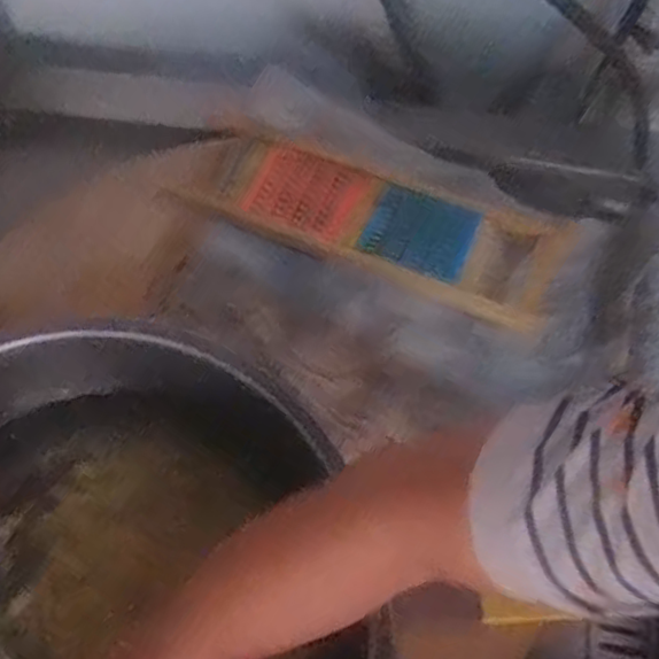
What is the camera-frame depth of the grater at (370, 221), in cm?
64.9
